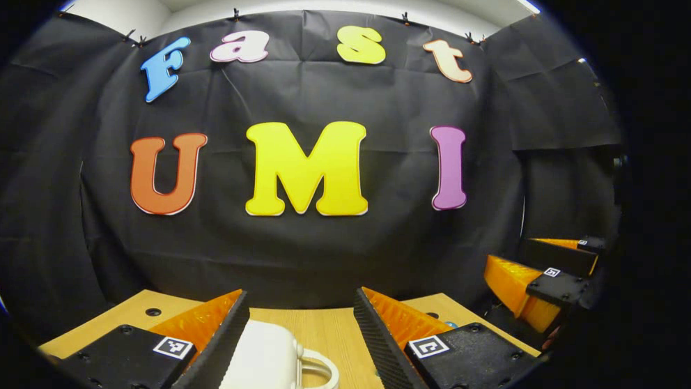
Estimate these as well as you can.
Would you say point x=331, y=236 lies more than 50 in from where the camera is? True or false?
false
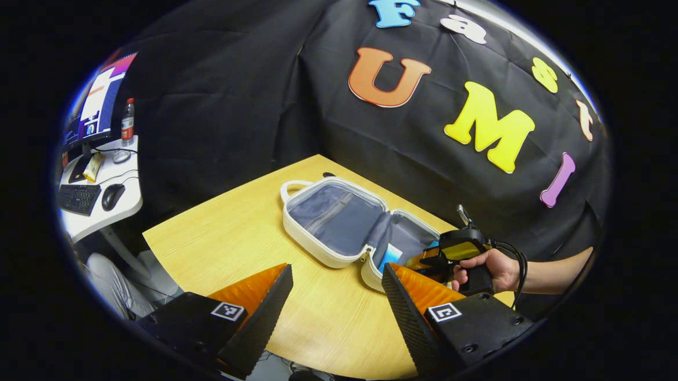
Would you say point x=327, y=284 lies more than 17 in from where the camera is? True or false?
false
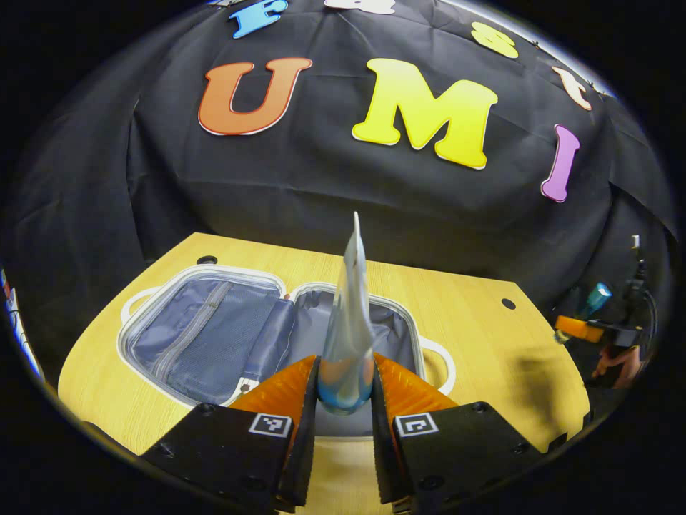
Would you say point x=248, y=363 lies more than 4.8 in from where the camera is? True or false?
true
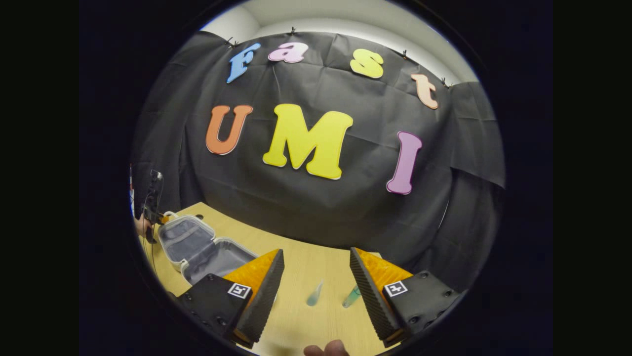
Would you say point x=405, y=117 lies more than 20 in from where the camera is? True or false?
true
